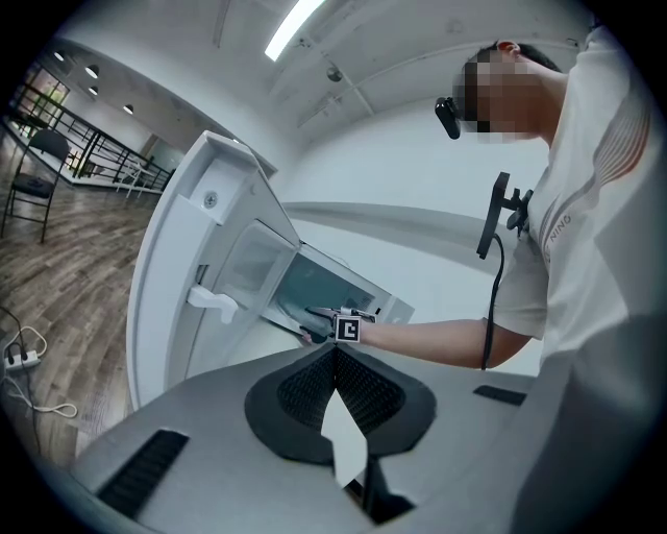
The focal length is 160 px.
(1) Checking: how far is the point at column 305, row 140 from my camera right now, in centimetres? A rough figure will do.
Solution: 285 centimetres.
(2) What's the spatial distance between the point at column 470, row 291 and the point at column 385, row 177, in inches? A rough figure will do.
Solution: 35 inches.
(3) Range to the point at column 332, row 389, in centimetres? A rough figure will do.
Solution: 10 centimetres.
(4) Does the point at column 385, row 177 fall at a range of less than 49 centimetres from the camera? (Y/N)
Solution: N.
